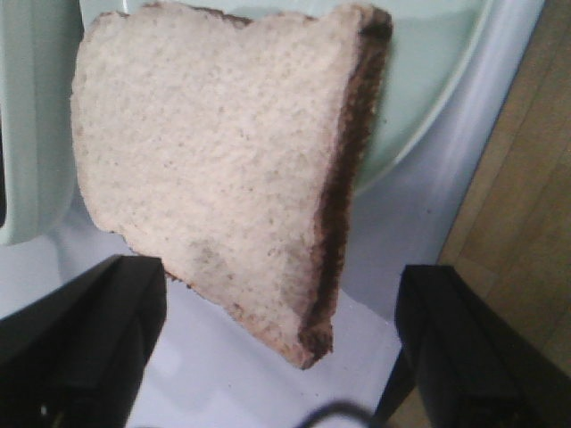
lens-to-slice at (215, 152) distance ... 14.9cm.
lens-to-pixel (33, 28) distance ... 19.7cm.
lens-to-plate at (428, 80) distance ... 13.6cm.
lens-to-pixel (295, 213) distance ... 13.3cm.
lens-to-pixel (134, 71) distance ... 16.9cm.
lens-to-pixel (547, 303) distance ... 82.4cm.
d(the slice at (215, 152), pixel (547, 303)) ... 87.5cm.
